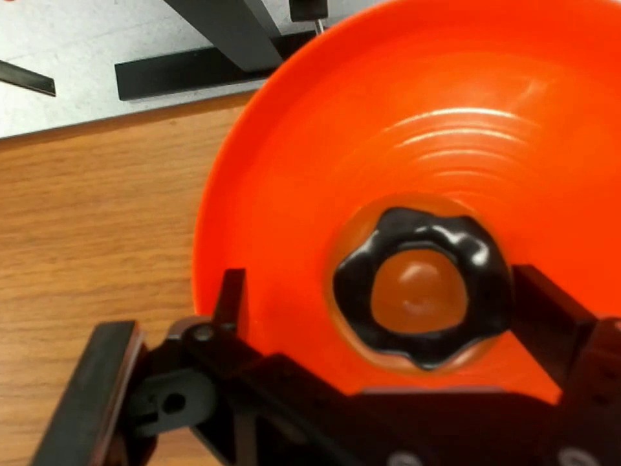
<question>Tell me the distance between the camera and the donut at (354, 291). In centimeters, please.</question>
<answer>15.7cm.</answer>
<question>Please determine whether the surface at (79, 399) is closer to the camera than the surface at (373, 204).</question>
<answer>Yes.</answer>
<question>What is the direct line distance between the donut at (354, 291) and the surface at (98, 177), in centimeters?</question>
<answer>11.6cm.</answer>
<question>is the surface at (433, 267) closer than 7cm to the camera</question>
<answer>No.</answer>
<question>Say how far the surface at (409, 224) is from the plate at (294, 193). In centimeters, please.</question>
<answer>4.9cm.</answer>
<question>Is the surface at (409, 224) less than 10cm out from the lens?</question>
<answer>No.</answer>
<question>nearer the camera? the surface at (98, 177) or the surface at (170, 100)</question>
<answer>The surface at (98, 177).</answer>
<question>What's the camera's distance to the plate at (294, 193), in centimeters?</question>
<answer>18.0cm.</answer>
